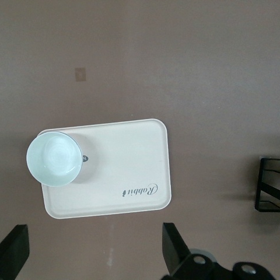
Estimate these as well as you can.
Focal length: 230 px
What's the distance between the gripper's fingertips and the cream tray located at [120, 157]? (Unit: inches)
14.7 inches

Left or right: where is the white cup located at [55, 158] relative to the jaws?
left

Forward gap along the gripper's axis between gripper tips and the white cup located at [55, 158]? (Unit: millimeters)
358 millimeters

